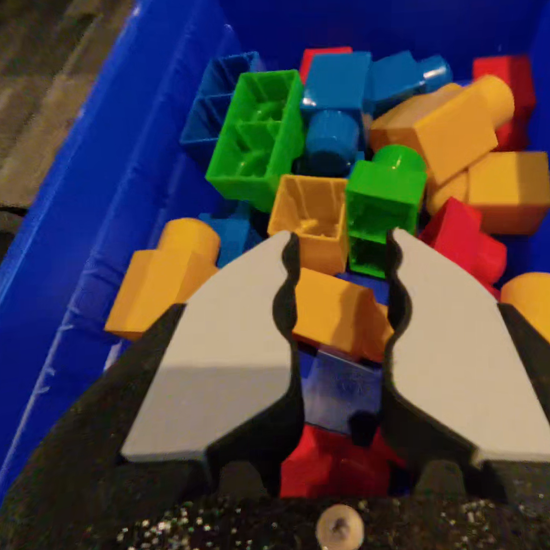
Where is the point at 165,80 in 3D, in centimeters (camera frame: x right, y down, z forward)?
(-5.3, -10.2, 21.3)

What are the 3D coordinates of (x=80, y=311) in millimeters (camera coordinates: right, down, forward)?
(-75, 14, 174)

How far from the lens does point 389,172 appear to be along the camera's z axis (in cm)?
16.1

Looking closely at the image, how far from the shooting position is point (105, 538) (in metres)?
0.058

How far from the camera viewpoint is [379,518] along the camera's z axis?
1.97 inches

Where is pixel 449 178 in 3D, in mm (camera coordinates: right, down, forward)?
(89, -49, 179)

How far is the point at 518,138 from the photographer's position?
0.621ft

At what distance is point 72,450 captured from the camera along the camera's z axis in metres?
0.070

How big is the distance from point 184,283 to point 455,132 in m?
0.144

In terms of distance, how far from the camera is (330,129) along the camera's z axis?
18.7 centimetres

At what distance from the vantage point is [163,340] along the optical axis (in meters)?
0.089

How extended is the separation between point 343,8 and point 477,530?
10.51 inches

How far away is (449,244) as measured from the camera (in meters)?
0.159

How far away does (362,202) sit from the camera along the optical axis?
0.172 m
